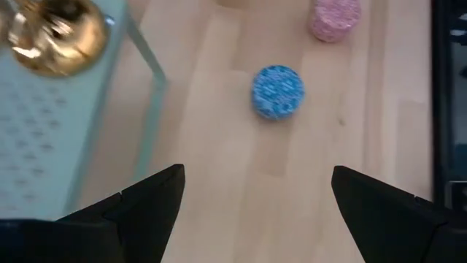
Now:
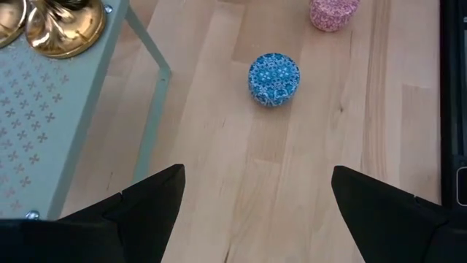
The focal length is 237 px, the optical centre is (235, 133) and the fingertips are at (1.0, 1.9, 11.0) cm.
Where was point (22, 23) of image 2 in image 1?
[5, 34]
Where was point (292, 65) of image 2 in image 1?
[296, 78]
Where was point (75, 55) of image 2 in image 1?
[74, 74]
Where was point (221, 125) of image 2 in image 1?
[223, 136]
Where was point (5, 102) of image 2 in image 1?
out of view
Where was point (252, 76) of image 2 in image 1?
[256, 89]
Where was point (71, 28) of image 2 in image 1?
[69, 46]
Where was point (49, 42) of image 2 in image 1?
[41, 60]
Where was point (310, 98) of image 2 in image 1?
[312, 111]
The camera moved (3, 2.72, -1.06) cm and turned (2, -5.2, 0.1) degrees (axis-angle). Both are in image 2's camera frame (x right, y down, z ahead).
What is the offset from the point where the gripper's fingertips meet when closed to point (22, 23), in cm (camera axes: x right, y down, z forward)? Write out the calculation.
Match in image 1: (5, 34)
Lens distortion: small
With the camera's turn undone = (5, 34) rotated by (-2, 5.2, -0.1) degrees = (46, 51)
Shift in y = 51 - 23 = 28 px
Pixels from centre = 51 - 133 = -82 px
Depth = (focal length · move down - pixels from centre · move ahead) / shift = (237 · 2.72 - (-82) · (-1.06)) / 28 = (644.64 - 86.92) / 28 = 557.72 / 28 = 19.9 cm
Right of the camera ≈ -18.1 cm
Down from the camera ≈ -9.3 cm
From the fingertips = (right, down, depth) - fingertips = (-18.1, -9.3, 19.9) - (1.0, 1.9, 11.0) = (-19.1, -11.2, 8.9) cm
If I closed now, would that point be between the fingertips? no
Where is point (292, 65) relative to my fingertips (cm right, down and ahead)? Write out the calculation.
Match in image 1: (296, 78)
Lens distortion: small
With the camera's turn undone = (296, 78) rotated by (-2, 5.2, -0.1) degrees = (319, 85)
Shift in x = 319 - 292 = 27 px
Pixels from centre = 319 - 235 = 84 px
Depth = (focal length · move right - pixels from centre · move ahead) / shift = (237 · 3 - 84 · (-1.06)) / 27 = (711 - (-89.04)) / 27 = 800.04 / 27 = 29.6 cm
Right of the camera = (x - centre x) · depth / focal length = (292 - 235) · 29.6 / 237 = 7.1 cm
Down from the camera = (y - centre y) · depth / focal length = (65 - 133) · 29.6 / 237 = -8.5 cm
From the fingertips = (right, down, depth) - fingertips = (7.1, -8.5, 29.6) - (1.0, 1.9, 11.0) = (6.1, -10.4, 18.6) cm
If I closed now, would that point be between the fingertips? no
